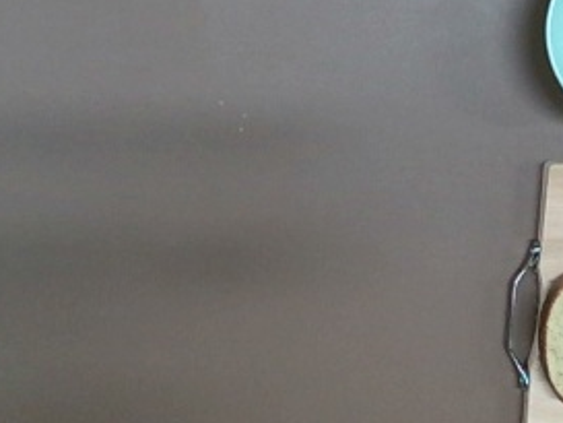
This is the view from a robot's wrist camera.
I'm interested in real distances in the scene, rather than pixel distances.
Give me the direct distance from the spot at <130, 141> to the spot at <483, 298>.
0.290 m
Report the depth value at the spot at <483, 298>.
0.603 m
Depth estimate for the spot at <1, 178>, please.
0.615 m
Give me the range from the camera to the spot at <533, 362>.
0.601 m
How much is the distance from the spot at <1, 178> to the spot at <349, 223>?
0.264 m
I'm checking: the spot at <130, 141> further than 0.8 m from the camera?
No
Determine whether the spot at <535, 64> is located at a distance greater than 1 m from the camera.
No
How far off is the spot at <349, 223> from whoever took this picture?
0.599 m
